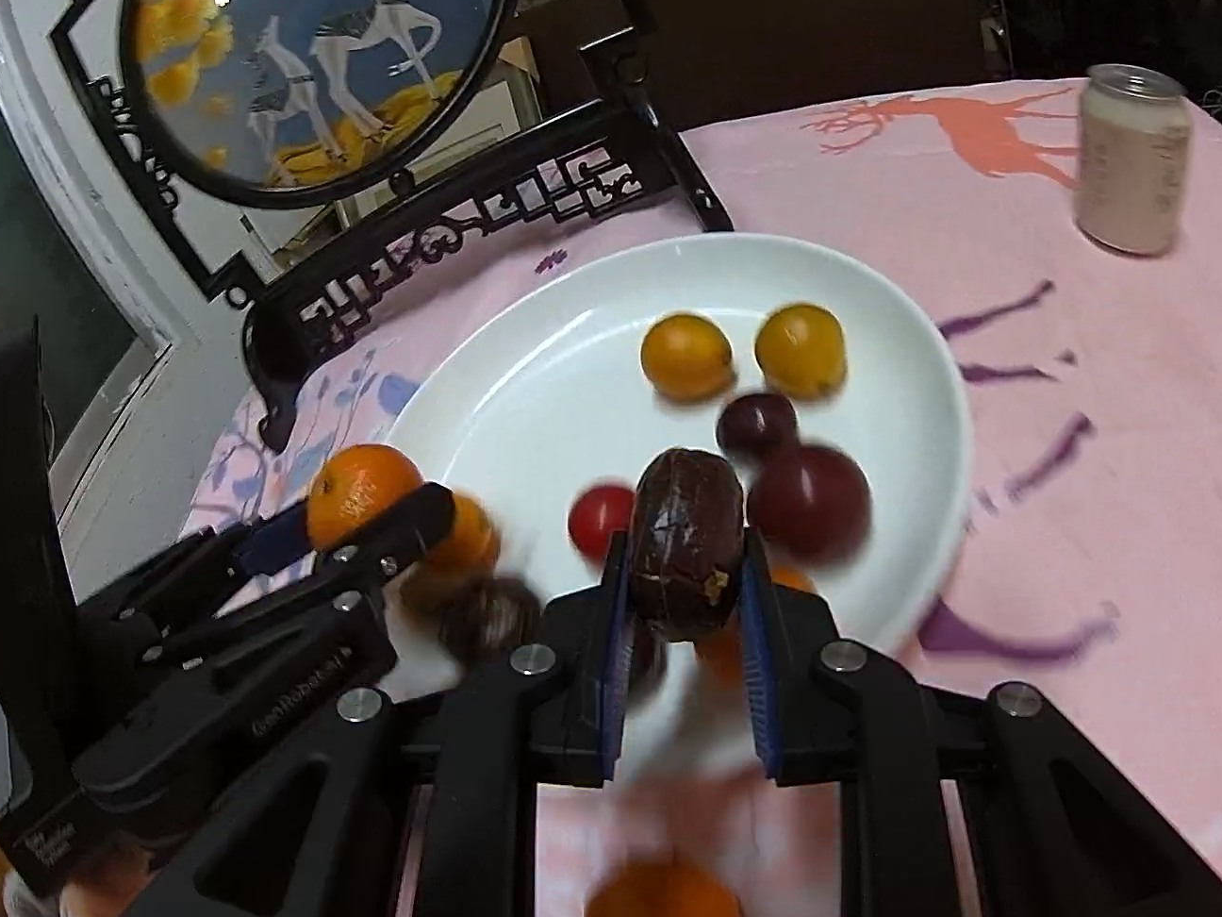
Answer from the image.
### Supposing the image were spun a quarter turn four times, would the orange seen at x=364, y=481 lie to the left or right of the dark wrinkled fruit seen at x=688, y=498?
left

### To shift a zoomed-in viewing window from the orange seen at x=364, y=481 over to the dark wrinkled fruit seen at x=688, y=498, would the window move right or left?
right

